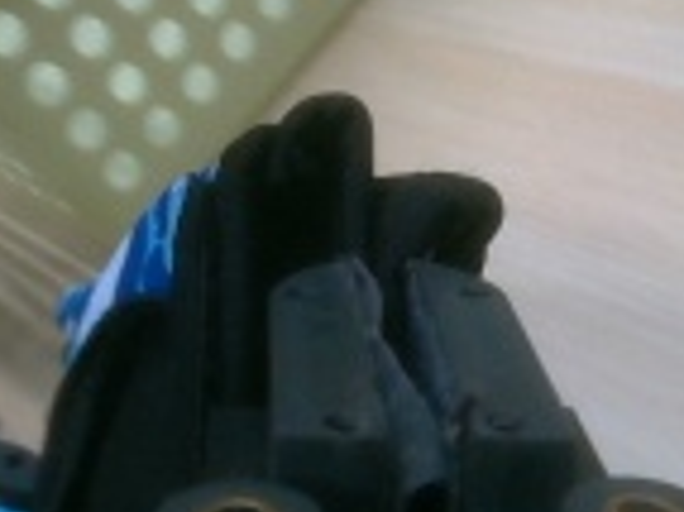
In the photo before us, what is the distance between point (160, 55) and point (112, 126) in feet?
0.070

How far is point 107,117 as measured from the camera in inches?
9.71

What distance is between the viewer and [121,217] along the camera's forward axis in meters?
0.258

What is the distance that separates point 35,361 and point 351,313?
187 millimetres

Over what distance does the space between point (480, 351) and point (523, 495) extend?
15mm

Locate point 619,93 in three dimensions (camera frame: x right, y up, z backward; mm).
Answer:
(59, 35, -229)

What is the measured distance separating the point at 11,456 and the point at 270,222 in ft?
0.300

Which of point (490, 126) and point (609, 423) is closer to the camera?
point (609, 423)

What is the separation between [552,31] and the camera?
25.1 centimetres

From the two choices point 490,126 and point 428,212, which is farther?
point 490,126

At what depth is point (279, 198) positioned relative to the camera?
110 millimetres

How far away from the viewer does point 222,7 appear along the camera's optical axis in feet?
0.850

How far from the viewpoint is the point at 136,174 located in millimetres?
258

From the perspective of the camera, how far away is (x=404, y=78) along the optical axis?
0.264 m

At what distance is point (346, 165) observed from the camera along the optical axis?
11.1 cm

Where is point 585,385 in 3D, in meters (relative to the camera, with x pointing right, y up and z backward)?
(0.043, -0.023, -0.189)

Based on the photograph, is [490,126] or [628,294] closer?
[628,294]

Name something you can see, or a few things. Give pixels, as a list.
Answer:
- glove [141, 251]
